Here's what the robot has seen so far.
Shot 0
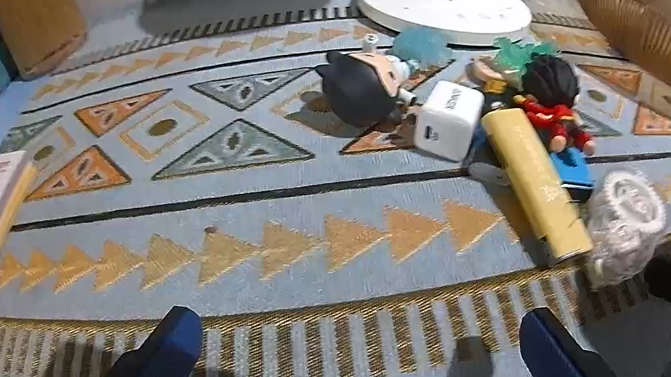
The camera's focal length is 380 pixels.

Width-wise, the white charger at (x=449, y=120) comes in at 2.8 cm.
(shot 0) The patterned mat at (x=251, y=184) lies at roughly 17.5 cm from the camera.
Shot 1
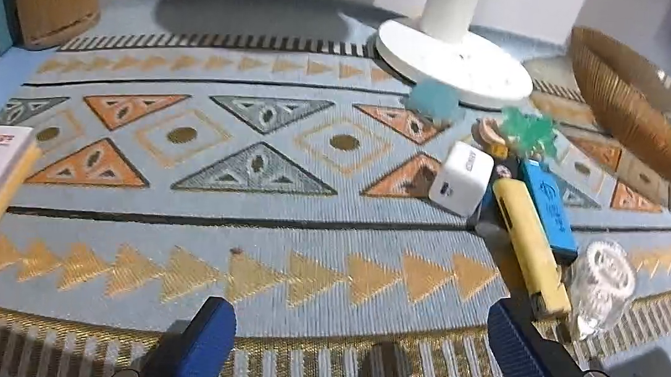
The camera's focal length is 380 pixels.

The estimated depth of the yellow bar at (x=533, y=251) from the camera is 17.5 cm.
